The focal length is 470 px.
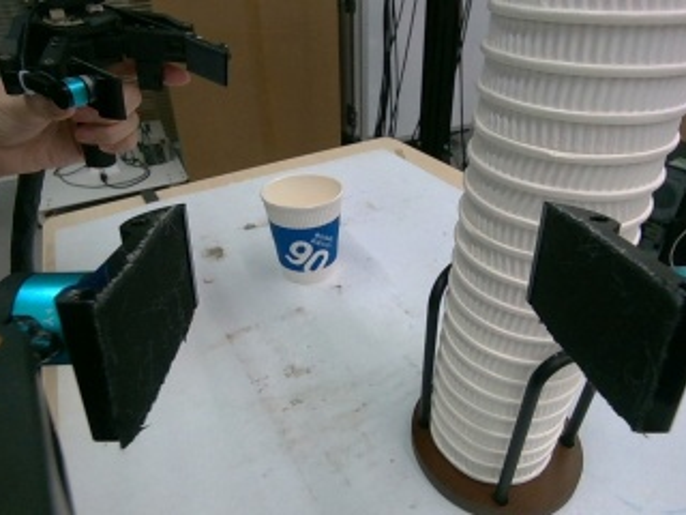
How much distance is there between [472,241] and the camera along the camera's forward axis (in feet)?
0.704

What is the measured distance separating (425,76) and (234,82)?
2.647 feet

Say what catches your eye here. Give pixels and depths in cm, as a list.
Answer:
- single paper cup (305,226): 42.6 cm

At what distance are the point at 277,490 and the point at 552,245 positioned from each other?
25.5cm

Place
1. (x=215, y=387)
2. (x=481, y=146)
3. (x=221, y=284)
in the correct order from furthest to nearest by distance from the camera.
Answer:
(x=221, y=284)
(x=215, y=387)
(x=481, y=146)

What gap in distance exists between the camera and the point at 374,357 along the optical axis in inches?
15.10

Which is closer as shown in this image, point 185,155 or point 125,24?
point 125,24

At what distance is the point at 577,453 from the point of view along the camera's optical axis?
11.63 inches

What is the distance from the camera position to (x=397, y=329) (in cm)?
41.1

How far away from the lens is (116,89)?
250 millimetres

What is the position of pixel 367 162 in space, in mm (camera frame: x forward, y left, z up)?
(745, -39, 152)

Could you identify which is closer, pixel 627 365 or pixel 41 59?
pixel 627 365

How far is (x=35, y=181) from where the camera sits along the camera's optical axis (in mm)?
414

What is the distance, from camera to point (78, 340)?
0.067m

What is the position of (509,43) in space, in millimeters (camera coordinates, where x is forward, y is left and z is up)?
(168, -59, 76)

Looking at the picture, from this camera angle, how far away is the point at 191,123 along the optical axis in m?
1.903

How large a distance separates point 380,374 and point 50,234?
1.544 ft

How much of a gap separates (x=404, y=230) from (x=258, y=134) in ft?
5.357
